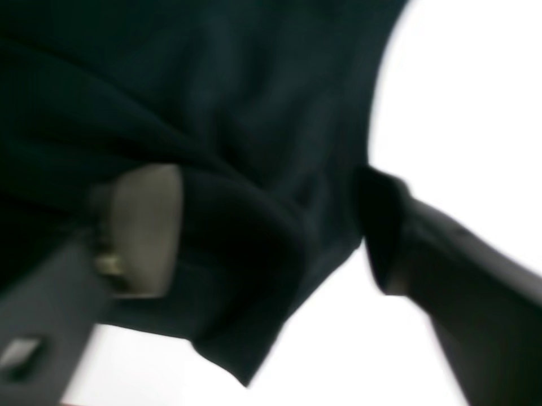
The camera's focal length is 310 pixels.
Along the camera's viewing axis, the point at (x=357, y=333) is 20 cm out.
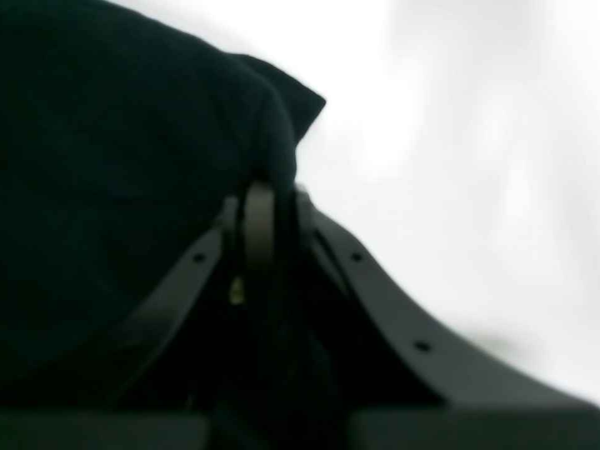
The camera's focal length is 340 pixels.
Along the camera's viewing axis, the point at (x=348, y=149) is 16 cm out.
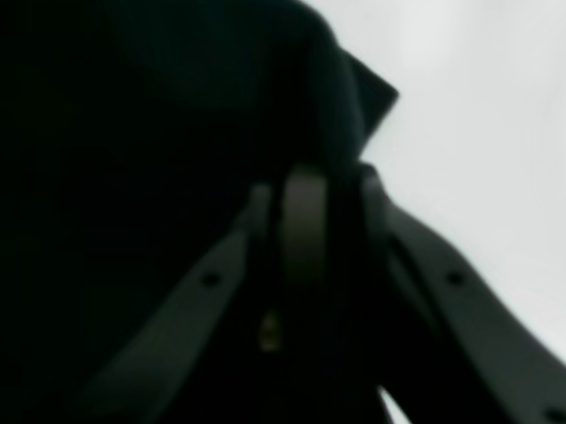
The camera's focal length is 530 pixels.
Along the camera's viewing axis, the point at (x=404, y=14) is 17 cm out.
